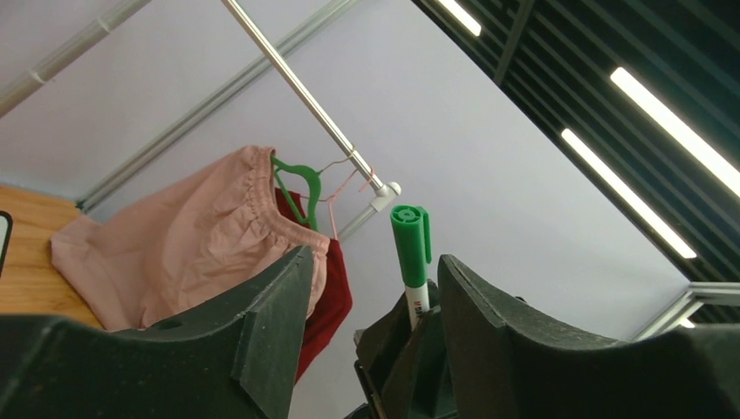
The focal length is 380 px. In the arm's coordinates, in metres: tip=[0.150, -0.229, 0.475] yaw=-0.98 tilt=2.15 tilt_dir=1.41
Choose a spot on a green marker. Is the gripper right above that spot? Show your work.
Green marker: at (409, 217)
Spot straight below the gripper: (374, 260)
Error right in the image ≈ -0.004 m
Error up in the image ≈ -0.012 m (measured in the arm's xy plane; from this camera angle, the point appears above the landing spot)
Image right, in the arm's axes = (cos(yaw), sin(yaw)) = (cos(-0.98), sin(-0.98)) = (0.557, -0.830)
Image up, in the arm's axes = (-sin(yaw), cos(yaw)) = (0.830, 0.557)
Move = error right × image right + error up × image up = -0.004 × (0.557, -0.830) + (-0.012) × (0.830, 0.557) = (-0.012, -0.003) m
New position = tip + move = (0.150, -0.229) + (-0.012, -0.003) = (0.138, -0.232) m
Distance to move = √((-0.012)² + (-0.003)²) = 0.012 m
Lined up (within 0.02 m)? 0.012 < 0.02, so yes
